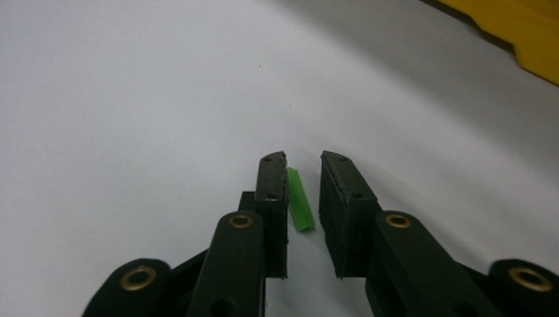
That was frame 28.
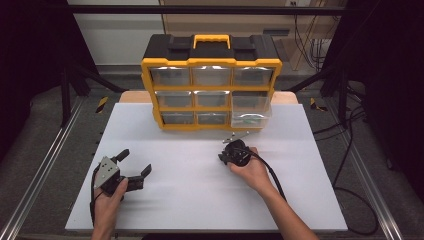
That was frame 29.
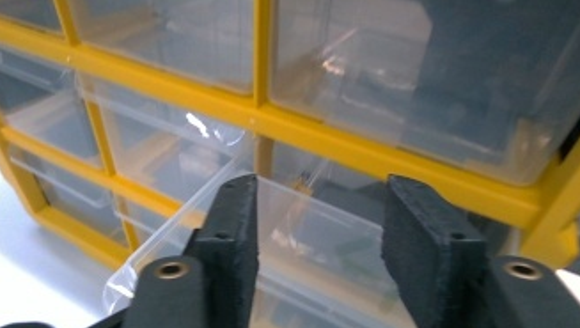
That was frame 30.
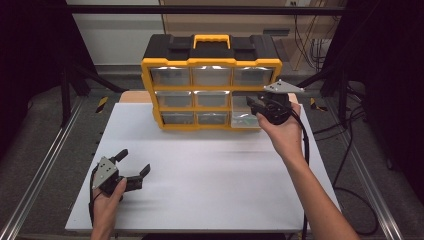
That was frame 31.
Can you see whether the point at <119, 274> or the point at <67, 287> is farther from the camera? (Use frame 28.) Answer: the point at <67, 287>
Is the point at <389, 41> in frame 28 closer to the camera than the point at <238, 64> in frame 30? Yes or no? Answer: yes
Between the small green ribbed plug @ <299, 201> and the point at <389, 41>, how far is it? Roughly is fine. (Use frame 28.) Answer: 4 in
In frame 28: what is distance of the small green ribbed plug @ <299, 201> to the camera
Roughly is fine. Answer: 4 in
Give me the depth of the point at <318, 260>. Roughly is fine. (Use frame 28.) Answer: 4 in
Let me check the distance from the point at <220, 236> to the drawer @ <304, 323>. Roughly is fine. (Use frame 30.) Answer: 9 in
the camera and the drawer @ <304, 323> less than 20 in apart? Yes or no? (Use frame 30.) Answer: yes
